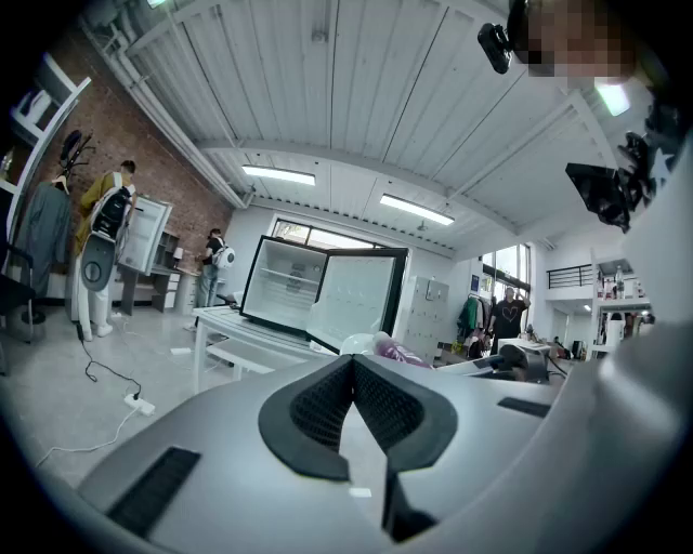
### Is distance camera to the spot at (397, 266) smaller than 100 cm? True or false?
true

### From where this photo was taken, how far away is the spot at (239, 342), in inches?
approximately 37 in

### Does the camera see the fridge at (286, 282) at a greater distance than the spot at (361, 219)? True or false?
false

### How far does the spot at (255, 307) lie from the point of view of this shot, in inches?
approximately 36 in

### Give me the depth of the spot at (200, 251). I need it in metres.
approximately 2.87 m

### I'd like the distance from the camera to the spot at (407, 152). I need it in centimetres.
approximately 171 cm

